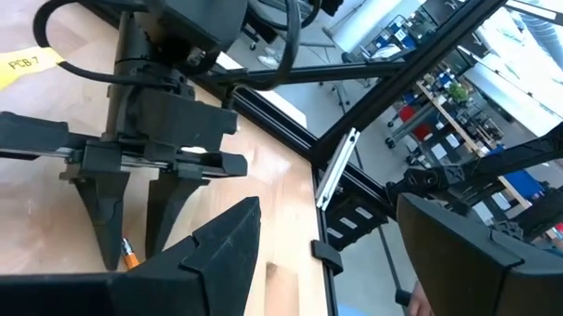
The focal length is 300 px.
(1) Teleop check: in the wrist view, should I jog up or down to line up with the orange pencil @ (128,250), and how far, in centimetres? A rough figure will do. Tell me briefly.
Solution: Nudge it 10 cm down.
(2) What's the lateral misalignment of the orange pencil @ (128,250) relative to the jaws, in centimetres? A rough figure will do. Tell me briefly.
Solution: Roughly 15 cm to the left for the orange pencil @ (128,250).
(3) How much approach distance remains between the fingertips and the orange pencil @ (128,250), in centimetres? A rough figure will do. Tell me briefly.
Solution: About 10 cm.
